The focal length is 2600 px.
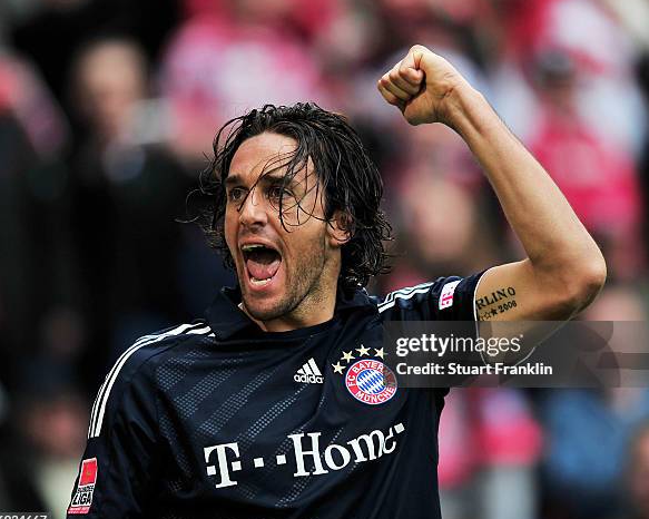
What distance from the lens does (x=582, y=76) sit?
16.5 meters

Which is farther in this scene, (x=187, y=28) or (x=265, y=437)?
(x=187, y=28)

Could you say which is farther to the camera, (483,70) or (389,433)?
(483,70)

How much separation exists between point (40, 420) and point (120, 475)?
25.9 feet

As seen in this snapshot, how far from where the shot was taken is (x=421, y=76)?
7306 millimetres

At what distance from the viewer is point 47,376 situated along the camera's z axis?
588 inches

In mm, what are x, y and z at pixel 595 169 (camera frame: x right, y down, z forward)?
(1671, -553, 16065)

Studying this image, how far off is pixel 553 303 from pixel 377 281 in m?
7.26

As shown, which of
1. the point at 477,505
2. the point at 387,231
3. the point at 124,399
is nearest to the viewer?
the point at 124,399

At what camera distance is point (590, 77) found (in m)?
16.5

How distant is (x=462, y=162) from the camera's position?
1574cm

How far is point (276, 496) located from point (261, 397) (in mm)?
372

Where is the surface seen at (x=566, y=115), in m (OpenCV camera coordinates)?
(1.52, -0.90, 16.32)

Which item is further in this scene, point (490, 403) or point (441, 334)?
point (490, 403)

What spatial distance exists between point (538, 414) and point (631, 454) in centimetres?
78

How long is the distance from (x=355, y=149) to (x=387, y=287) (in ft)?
20.9

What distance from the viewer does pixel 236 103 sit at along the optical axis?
51.2 ft

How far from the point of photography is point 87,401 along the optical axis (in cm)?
1492

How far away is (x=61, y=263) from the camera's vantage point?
1540 cm

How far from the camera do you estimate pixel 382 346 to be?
7.61 metres

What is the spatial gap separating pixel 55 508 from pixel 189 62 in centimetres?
329

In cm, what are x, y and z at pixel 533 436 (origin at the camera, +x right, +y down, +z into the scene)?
(115, 97, 1425)

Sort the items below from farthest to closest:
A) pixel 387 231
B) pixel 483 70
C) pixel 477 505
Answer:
pixel 483 70 → pixel 477 505 → pixel 387 231
